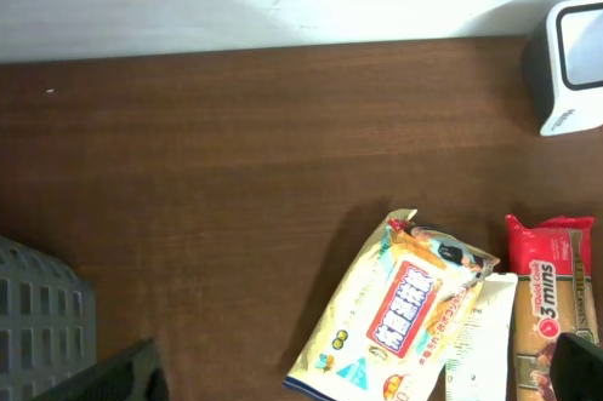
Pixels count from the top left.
**Question:** What is the vertical displacement of the white barcode scanner @ (575, 53) from the gripper axis in the end effector's frame in centimetres?
**Answer:** up by 4.8

**Question:** How far apart are the jaw tips and the grey gridded basket @ (34, 347) in centimetres? Digits only.
**Answer:** 32.4

**Question:** How far is the white barcode scanner @ (575, 53) displaced sideways from the gripper fingers in centimetres?
**Answer:** right by 22.5

**Question:** Is the gripper going to be short of the white barcode scanner @ (575, 53) even after moving 51 centimetres in the direction it points?
**Answer:** no

